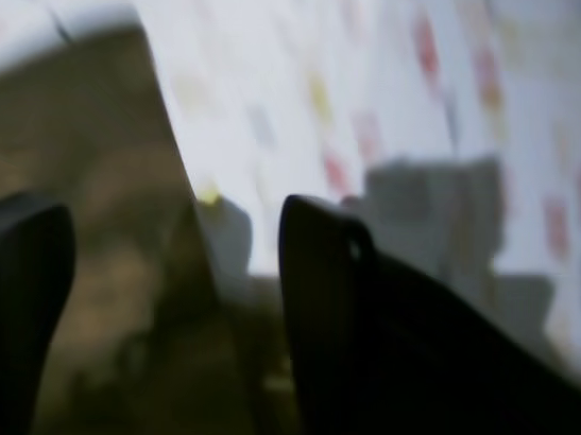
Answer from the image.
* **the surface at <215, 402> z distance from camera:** 21.5 cm
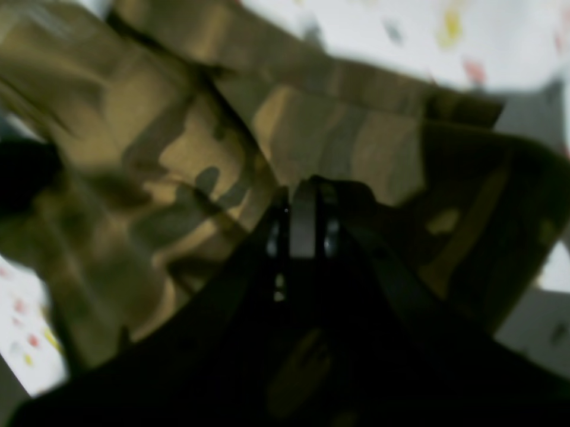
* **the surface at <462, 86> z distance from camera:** 13.9 cm
